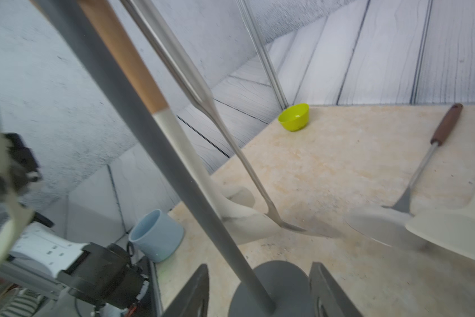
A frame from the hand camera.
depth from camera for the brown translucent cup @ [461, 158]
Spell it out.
not in this picture
